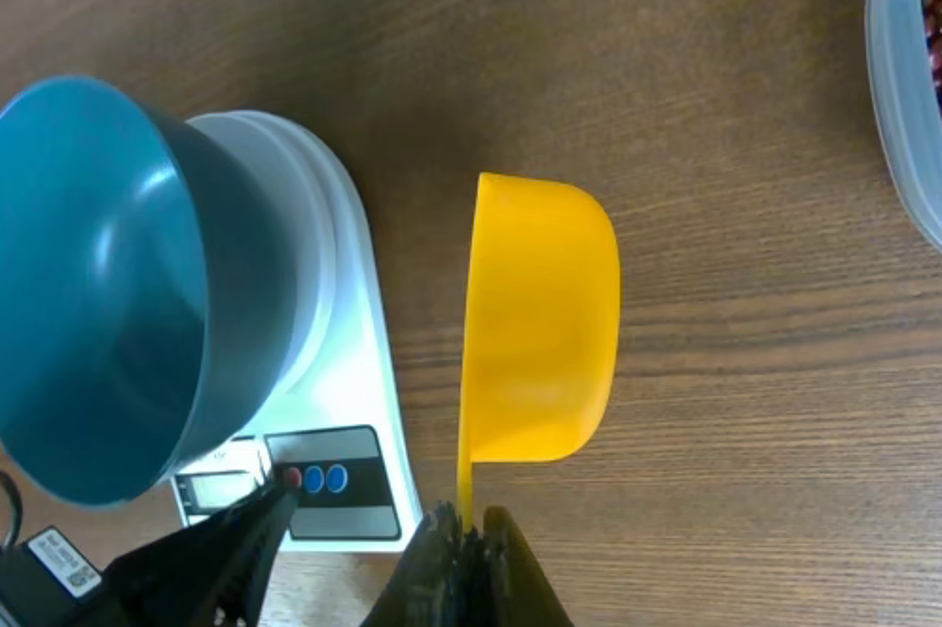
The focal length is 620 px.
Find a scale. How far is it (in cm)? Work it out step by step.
Location: (325, 427)
Edges: (297, 125), (297, 550)
Apparent size = 550 - 125 = 425 px
Real size ~ 21.0 cm
Distance = focal length * real size / apparent size = 620 * 21.0 / 425 = 30.6 cm
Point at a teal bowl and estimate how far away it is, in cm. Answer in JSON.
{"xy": [124, 271], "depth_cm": 31.4}
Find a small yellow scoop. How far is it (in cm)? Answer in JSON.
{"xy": [541, 349], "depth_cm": 10.1}
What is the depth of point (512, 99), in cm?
26.8
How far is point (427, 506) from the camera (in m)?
0.293
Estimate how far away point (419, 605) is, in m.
0.063
